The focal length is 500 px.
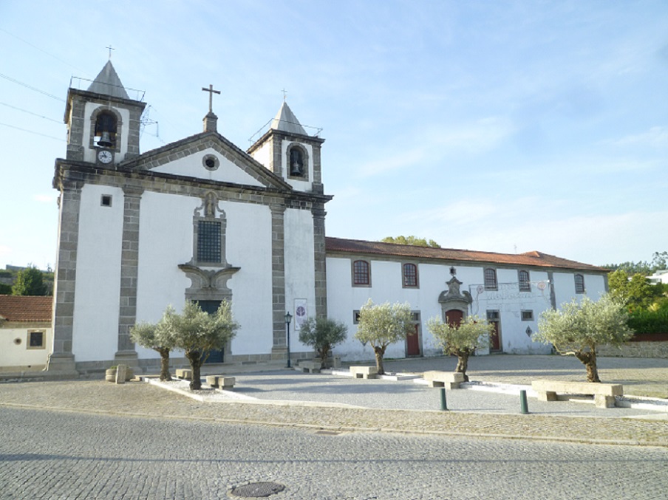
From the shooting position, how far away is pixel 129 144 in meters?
21.1

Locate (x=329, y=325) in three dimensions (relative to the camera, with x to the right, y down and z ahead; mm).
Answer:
(-169, 3130, 20719)

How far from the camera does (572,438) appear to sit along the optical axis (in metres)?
7.75

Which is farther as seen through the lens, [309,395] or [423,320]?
[423,320]

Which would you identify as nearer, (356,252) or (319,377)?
(319,377)

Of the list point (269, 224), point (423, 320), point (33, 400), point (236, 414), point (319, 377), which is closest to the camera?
point (236, 414)

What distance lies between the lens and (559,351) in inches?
581

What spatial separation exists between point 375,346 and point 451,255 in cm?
1353

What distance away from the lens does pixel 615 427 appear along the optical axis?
8.36 meters

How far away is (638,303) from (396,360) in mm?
29877

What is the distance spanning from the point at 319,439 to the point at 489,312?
24.1m

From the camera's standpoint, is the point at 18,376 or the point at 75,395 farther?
the point at 18,376

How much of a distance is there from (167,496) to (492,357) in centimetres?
2494

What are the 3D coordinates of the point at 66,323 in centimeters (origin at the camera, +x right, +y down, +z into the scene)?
(-981, 269, 1833)

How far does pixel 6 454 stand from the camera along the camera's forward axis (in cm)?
721

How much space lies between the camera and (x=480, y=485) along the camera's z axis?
5.64m

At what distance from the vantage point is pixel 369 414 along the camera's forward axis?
33.2 ft

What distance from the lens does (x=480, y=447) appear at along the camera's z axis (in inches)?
292

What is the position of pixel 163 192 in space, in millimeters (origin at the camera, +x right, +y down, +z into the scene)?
(-7259, -2457, 21266)

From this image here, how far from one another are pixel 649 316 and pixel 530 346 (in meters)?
6.69

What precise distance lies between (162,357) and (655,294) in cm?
4560

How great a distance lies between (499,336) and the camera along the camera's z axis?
30.4 m

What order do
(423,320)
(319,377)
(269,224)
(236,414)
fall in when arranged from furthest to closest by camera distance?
(423,320)
(269,224)
(319,377)
(236,414)
